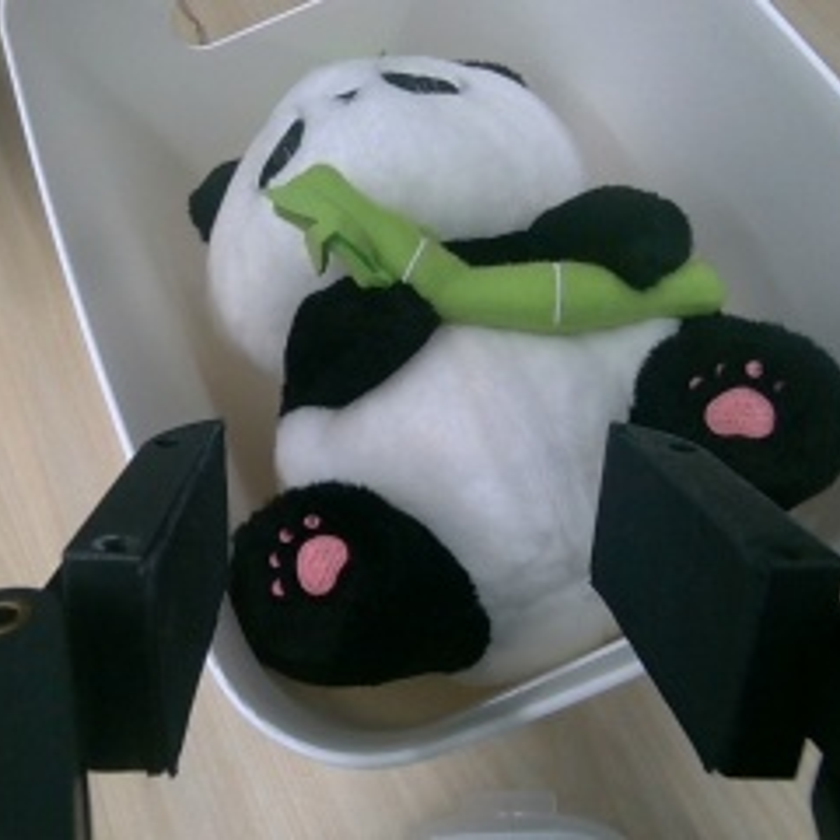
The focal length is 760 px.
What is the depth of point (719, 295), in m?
0.206
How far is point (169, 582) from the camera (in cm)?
7.5
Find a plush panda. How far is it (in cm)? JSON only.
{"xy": [414, 551], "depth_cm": 18.1}
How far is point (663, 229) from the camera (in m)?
0.200
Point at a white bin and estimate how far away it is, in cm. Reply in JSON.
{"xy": [708, 110], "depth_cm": 22.5}
